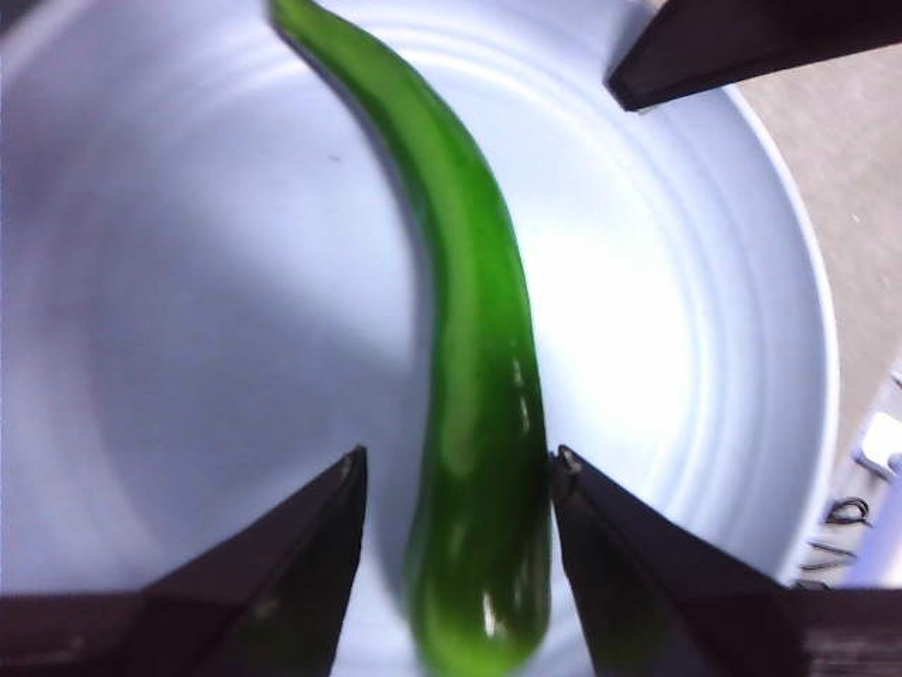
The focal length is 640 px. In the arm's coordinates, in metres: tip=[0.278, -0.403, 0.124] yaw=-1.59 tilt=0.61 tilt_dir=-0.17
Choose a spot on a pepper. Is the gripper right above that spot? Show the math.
Pepper: at (472, 409)
Spot straight below the gripper: (451, 473)
Gap right in the image ≈ 0.005 m
Gap up in the image ≈ 0.016 m
Image right, in the arm's axes = (cos(yaw), sin(yaw)) = (cos(-1.59), sin(-1.59)) = (-0.019, -1.000)
Image up, in the arm's axes = (-sin(yaw), cos(yaw)) = (1.000, -0.019)
Move = gap right × image right + gap up × image up = 0.005 × (-0.019, -1.000) + 0.016 × (1.000, -0.019) = (0.016, -0.005) m
New position = tip + move = (0.278, -0.403) + (0.016, -0.005) = (0.294, -0.408) m
Length of the move = √(0.016² + (-0.005)²) = 0.017 m
Lined up (within 0.02 m)? 0.017 < 0.02, so yes
